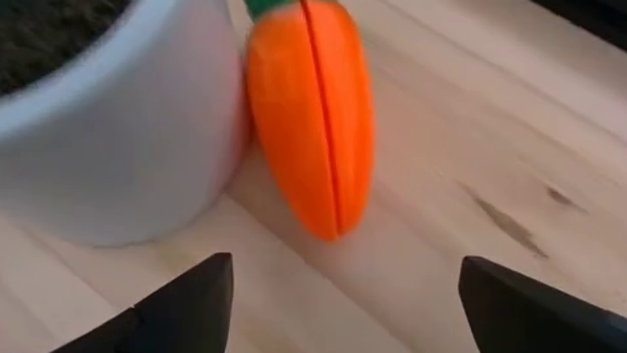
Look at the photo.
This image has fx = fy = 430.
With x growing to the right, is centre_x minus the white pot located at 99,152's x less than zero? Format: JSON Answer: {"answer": "no"}
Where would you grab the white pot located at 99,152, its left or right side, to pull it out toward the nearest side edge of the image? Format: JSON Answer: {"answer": "left"}
